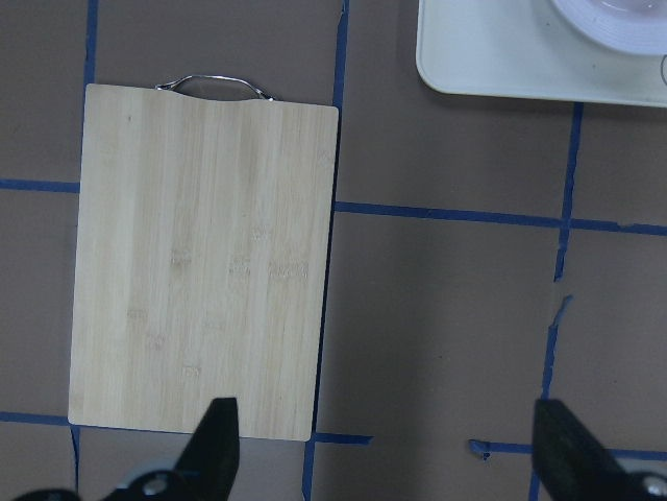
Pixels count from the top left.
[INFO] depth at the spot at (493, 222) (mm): 485
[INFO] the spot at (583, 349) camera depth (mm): 494
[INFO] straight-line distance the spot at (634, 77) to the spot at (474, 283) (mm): 257
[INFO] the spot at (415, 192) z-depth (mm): 483
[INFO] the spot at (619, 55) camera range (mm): 475
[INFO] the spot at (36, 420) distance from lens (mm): 490
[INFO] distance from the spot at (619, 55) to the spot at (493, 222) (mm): 205
